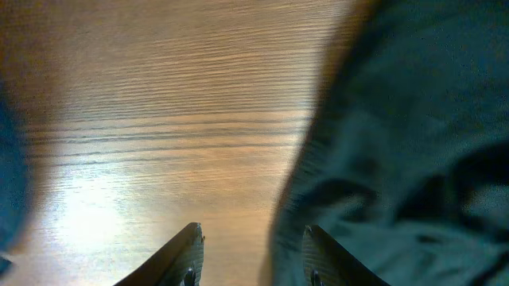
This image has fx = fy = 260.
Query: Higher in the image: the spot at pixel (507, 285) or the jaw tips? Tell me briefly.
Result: In the image, the jaw tips appear higher than the spot at pixel (507, 285).
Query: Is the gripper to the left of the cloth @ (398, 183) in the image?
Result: Yes
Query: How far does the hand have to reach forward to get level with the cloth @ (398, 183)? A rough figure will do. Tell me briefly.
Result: Approx. 89 mm.
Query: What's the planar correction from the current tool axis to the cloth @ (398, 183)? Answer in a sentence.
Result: It's 108 mm right and 36 mm down in the gripper's frame.
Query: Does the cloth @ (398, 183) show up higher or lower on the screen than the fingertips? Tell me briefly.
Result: In the photo, the cloth @ (398, 183) appears higher than the fingertips.
